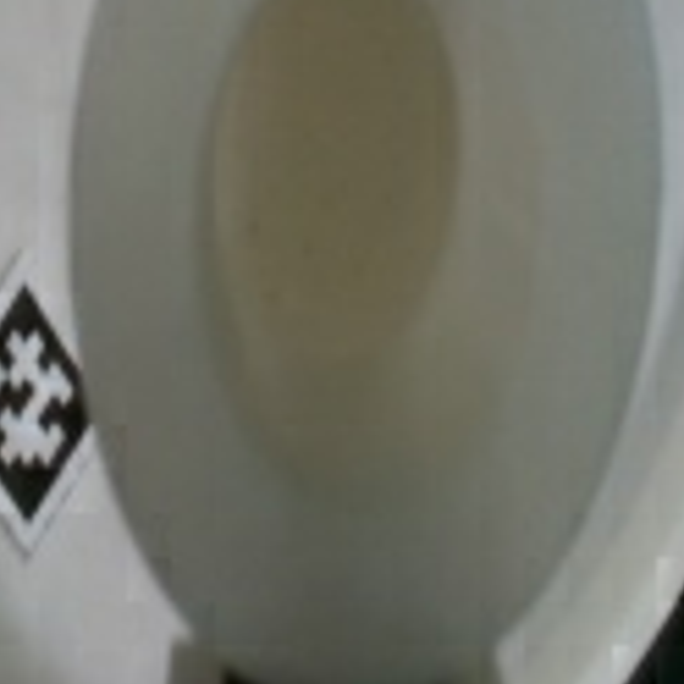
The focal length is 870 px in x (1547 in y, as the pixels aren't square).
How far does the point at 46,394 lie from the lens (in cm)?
16.3

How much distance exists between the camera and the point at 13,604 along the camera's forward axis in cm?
17.1

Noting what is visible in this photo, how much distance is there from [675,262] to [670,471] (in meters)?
0.025

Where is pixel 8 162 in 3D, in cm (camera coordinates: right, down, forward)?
(-6.1, -1.8, 15.3)

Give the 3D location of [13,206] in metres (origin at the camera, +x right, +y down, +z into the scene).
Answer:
(-0.060, -0.014, 0.155)

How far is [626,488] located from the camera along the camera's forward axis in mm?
187

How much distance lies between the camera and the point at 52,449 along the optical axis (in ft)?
0.543

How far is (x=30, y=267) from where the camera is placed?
0.158 meters

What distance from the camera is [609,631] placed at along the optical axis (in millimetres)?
189

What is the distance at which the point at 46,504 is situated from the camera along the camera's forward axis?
0.168m

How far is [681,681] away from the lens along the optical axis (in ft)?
0.664

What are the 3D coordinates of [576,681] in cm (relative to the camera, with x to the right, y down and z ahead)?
(4.8, 3.9, 19.0)

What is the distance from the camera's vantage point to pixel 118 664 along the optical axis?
17.6 centimetres
